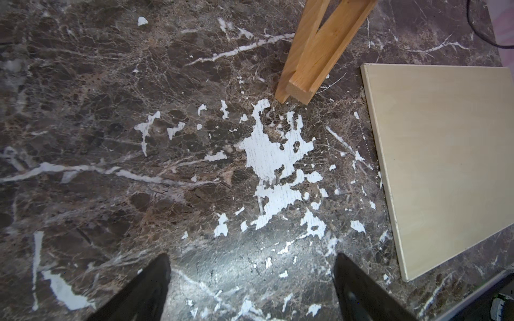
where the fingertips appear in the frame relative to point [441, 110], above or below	below
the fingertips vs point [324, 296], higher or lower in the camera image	higher
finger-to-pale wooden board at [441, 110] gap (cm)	42.0
